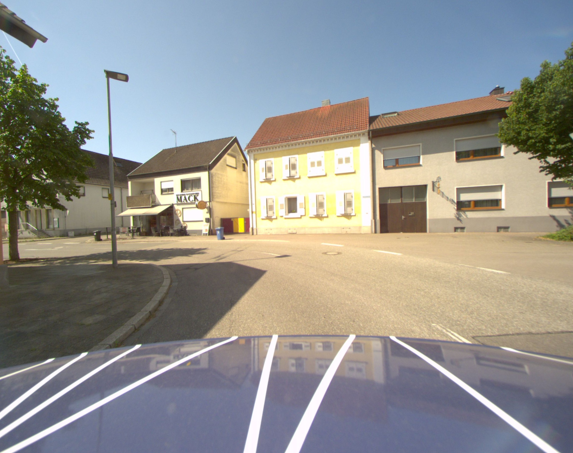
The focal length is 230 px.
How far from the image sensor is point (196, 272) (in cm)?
732

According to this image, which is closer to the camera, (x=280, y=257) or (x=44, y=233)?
(x=280, y=257)

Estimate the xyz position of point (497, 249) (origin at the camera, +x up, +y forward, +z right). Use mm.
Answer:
(-881, 9181, 8036)

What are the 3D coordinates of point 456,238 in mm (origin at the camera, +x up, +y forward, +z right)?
(-596, 12735, 9038)

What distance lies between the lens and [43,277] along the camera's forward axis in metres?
6.58

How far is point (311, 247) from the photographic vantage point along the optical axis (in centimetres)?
1154

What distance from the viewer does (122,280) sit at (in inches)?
238

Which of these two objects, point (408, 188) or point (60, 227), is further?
point (60, 227)

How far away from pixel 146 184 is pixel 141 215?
19.7 ft

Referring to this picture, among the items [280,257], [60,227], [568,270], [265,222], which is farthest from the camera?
[60,227]

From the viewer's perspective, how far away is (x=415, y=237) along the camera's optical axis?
13978 mm

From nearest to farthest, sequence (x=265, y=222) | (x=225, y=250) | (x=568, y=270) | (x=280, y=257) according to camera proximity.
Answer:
(x=568, y=270), (x=280, y=257), (x=225, y=250), (x=265, y=222)

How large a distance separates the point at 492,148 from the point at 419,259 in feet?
37.5

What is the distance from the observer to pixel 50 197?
957 centimetres

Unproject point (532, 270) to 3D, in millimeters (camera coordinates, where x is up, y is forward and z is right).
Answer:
(-1114, 6201, 6279)

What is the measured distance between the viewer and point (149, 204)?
2228 centimetres

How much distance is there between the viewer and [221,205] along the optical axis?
21976mm

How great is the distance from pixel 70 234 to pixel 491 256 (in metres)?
38.2

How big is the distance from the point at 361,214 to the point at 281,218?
6.08 m

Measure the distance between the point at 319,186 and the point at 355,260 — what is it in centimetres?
1001

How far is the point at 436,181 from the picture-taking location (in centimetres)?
1484

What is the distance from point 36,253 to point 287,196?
17451 mm

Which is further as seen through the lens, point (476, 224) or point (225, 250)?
point (476, 224)
